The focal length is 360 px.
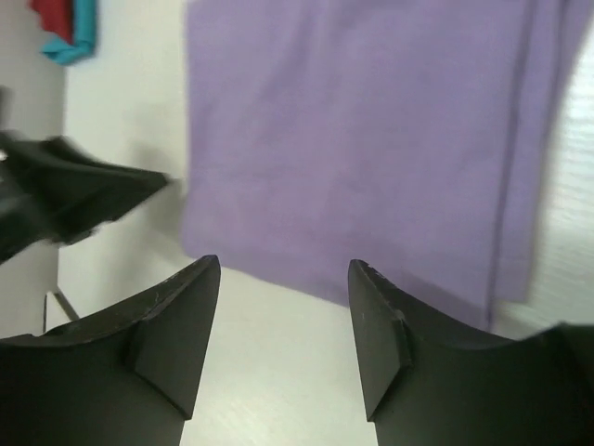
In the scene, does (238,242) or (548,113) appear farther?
(238,242)

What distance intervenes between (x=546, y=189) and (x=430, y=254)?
0.065 meters

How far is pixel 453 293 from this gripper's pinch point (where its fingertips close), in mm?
104

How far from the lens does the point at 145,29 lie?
17.59 inches

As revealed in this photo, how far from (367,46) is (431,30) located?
42 mm

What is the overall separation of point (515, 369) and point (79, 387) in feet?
0.202

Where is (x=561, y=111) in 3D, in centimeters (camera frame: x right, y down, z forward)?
(11.9, -5.3, 16.3)

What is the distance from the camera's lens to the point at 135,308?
9.1cm

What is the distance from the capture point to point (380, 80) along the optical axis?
0.225 metres

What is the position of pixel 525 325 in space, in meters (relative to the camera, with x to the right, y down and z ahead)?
(0.110, 0.047, 0.173)

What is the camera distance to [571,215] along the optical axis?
0.161 metres

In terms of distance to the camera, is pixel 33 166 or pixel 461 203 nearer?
pixel 461 203

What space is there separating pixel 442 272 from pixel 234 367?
0.217 meters

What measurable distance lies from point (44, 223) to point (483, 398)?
34.2cm

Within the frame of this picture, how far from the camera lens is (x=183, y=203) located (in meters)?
0.390

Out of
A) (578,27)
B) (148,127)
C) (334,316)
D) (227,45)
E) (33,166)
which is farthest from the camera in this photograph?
(148,127)

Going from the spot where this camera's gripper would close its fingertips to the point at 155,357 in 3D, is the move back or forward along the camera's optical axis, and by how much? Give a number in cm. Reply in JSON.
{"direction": "back", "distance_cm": 6.6}

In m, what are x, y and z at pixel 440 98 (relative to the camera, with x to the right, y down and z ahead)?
(0.079, -0.072, 0.200)

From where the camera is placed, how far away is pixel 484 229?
0.610ft

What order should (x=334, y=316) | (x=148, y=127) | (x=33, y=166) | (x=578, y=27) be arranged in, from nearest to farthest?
(x=578, y=27)
(x=334, y=316)
(x=33, y=166)
(x=148, y=127)

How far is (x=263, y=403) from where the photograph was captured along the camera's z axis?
1.005ft

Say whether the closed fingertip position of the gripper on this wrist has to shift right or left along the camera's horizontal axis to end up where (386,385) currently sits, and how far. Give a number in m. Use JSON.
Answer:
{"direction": "right", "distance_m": 0.028}

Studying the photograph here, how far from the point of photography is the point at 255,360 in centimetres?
31.1

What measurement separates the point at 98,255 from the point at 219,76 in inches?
15.18

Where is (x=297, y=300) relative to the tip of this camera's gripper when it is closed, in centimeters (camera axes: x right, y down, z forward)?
(0.6, 3.8, 12.6)

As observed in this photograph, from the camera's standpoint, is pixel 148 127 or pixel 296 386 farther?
pixel 148 127

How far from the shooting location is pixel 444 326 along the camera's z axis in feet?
0.263
